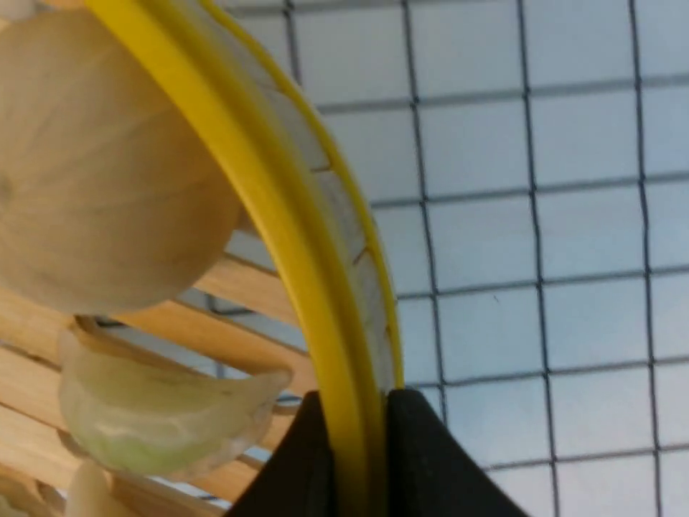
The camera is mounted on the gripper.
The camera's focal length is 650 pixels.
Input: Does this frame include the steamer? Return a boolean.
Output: true
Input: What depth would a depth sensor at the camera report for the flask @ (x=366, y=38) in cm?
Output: I can't find the flask in this picture.
